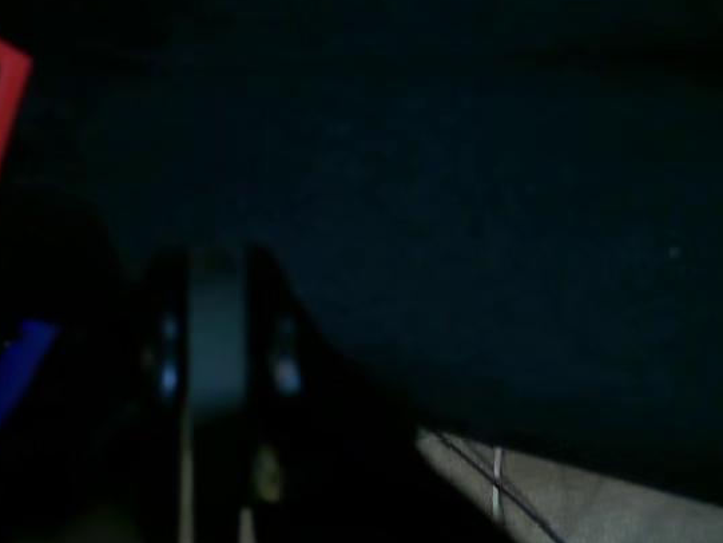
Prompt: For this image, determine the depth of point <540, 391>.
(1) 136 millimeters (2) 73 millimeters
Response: 1

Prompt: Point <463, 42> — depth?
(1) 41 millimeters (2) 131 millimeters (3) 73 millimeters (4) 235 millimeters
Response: 2

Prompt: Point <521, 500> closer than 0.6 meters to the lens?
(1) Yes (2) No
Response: 2

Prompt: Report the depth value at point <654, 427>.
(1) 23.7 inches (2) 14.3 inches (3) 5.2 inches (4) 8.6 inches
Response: 3

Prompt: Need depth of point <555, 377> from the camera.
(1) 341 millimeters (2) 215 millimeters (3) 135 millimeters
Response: 3

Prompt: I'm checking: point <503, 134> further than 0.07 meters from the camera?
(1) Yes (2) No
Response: 1

